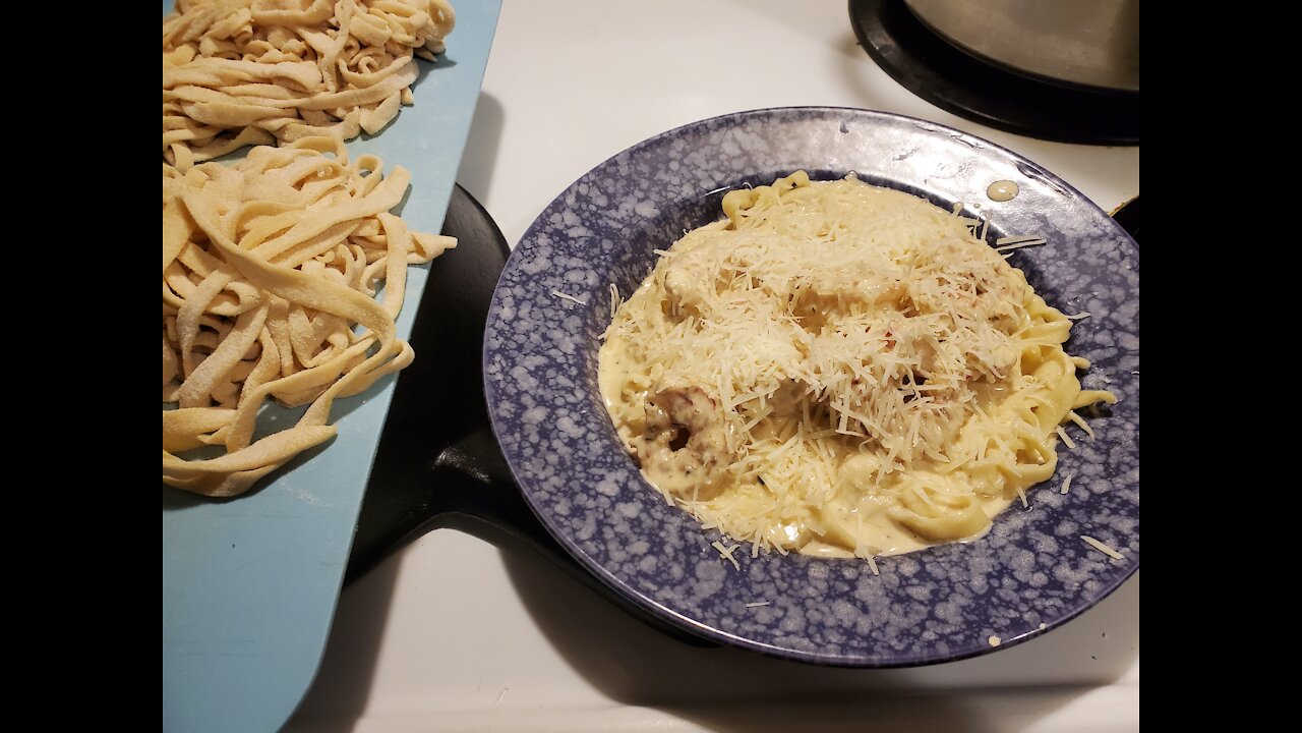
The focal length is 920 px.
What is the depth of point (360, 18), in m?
0.51
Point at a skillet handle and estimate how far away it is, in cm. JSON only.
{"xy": [510, 518], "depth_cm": 37.6}
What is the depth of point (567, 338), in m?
0.39
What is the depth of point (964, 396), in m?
0.37
